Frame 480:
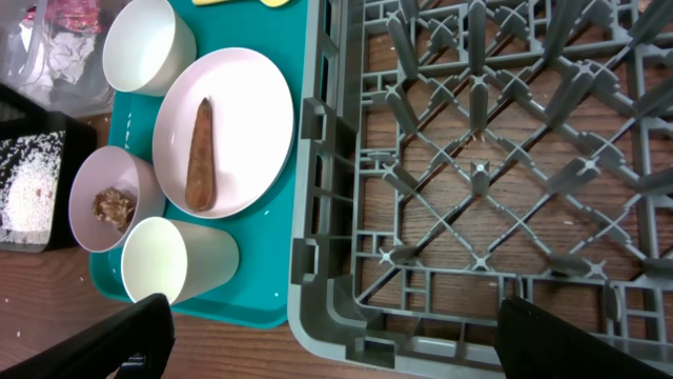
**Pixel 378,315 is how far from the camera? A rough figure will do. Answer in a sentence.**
That's 27 centimeters.

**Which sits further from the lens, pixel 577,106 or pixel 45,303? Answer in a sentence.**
Pixel 45,303 sits farther back.

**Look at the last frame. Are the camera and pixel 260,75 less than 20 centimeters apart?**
No

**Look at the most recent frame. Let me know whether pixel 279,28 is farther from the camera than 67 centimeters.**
No

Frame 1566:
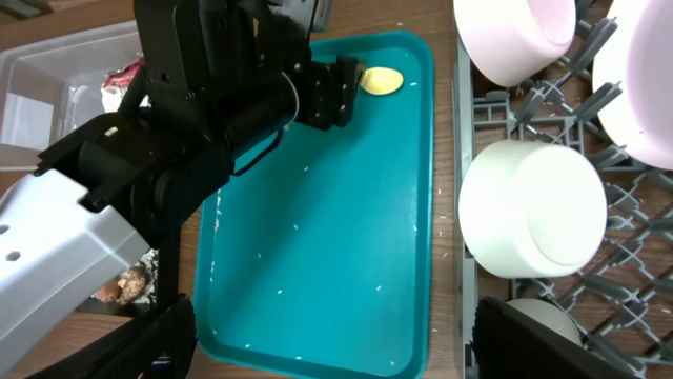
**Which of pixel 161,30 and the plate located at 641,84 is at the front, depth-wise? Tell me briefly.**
Closer: pixel 161,30

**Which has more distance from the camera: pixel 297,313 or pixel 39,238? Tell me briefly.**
Farther: pixel 297,313

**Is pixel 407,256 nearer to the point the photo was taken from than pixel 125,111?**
No

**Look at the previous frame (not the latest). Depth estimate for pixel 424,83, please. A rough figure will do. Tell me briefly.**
Depth: 30 centimeters.

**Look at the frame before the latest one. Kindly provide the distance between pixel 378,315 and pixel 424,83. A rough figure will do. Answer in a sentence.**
The distance is about 20 centimeters.

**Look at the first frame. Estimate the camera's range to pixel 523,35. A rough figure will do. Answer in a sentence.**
Its depth is about 27 centimeters.

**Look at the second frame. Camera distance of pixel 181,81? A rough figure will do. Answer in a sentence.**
The depth is 21 centimeters.

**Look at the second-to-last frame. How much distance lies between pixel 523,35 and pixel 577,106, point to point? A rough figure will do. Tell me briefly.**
Approximately 7 centimeters.

